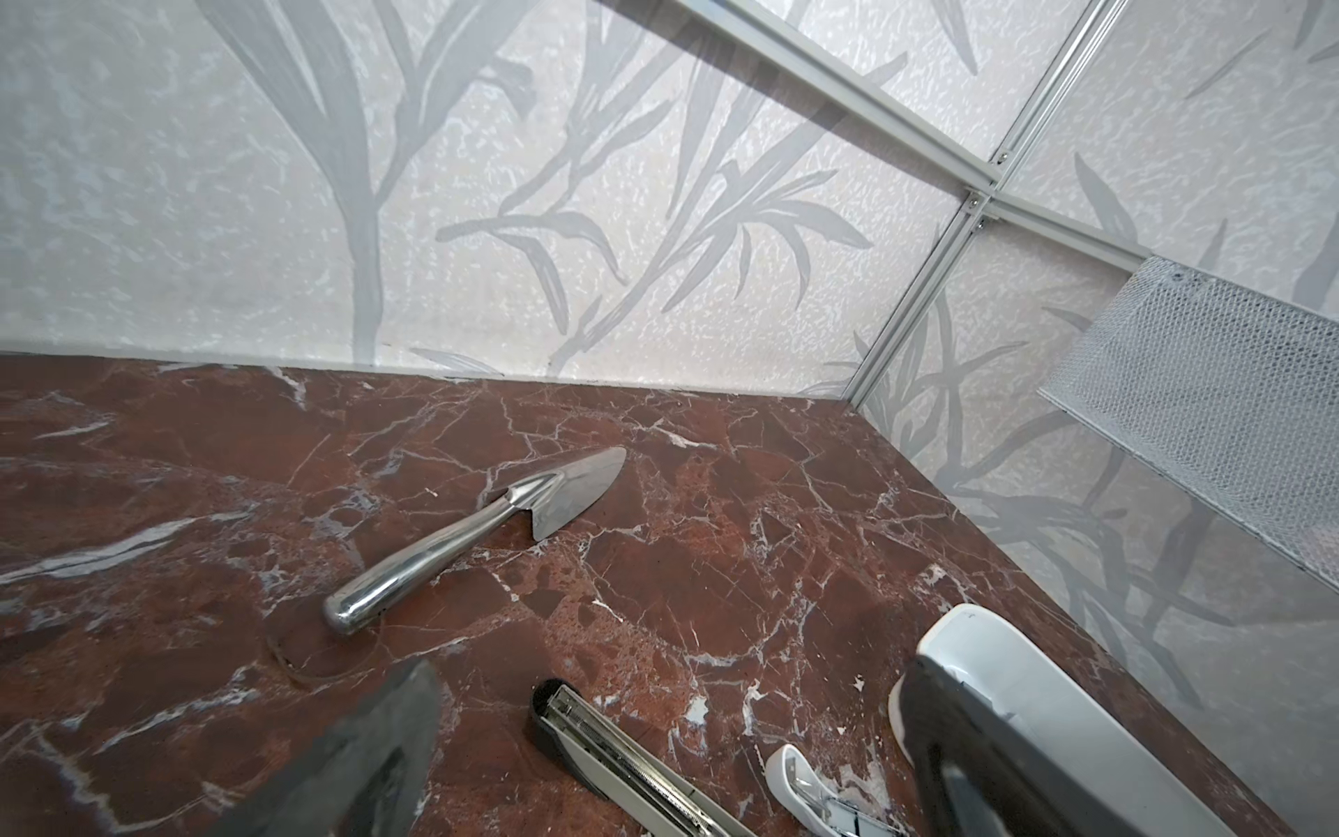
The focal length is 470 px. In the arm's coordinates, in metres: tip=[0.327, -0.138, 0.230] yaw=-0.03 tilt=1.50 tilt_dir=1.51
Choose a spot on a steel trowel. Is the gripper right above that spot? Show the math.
Steel trowel: pixel (479, 535)
Spot straight below the gripper: below the picture
Gap right in the picture ≈ -0.069 m
Gap up in the picture ≈ 0.197 m
Picture right, in the arm's axes = (cos(yaw), sin(yaw)) = (cos(-0.03), sin(-0.03)) = (1.000, -0.030)
Picture up, in the arm's axes = (-sin(yaw), cos(yaw)) = (0.030, 1.000)
Move = gap right × picture right + gap up × picture up = -0.069 × (1.000, -0.030) + 0.197 × (0.030, 1.000) = (-0.063, 0.199) m
New position = tip + move = (0.327, -0.138) + (-0.063, 0.199) = (0.264, 0.061) m
Distance to move = √((-0.063)² + 0.199²) = 0.209 m
Lined up (within 0.02 m)? 0.209 ≥ 0.02, so no
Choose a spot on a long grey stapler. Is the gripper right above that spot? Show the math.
Long grey stapler: pixel (622, 762)
Spot straight below the gripper: below the picture
Gap right in the picture ≈ 0.049 m
Gap up in the picture ≈ 0.076 m
Picture right, in the arm's axes = (cos(yaw), sin(yaw)) = (cos(-0.03), sin(-0.03)) = (1.000, -0.030)
Picture up, in the arm's axes = (-sin(yaw), cos(yaw)) = (0.030, 1.000)
Move = gap right × picture right + gap up × picture up = 0.049 × (1.000, -0.030) + 0.076 × (0.030, 1.000) = (0.051, 0.075) m
New position = tip + move = (0.327, -0.138) + (0.051, 0.075) = (0.378, -0.063) m
Distance to move = √(0.051² + 0.075²) = 0.091 m
Lined up (within 0.02 m)? 0.091 ≥ 0.02, so no
